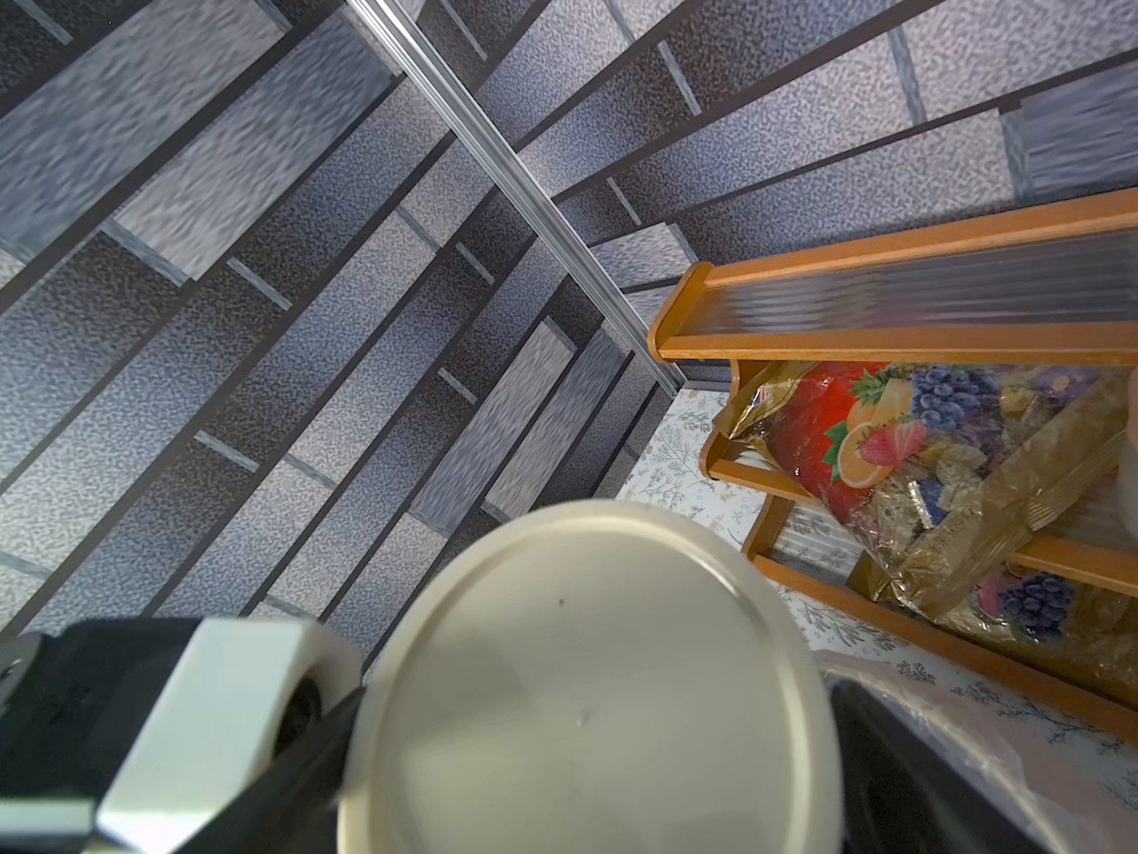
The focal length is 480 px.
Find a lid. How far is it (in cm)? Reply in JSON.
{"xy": [595, 712], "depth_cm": 8.4}
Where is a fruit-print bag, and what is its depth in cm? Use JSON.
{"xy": [946, 460], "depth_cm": 32.4}
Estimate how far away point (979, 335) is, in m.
0.259
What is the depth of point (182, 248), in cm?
52.1
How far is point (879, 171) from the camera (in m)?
0.439
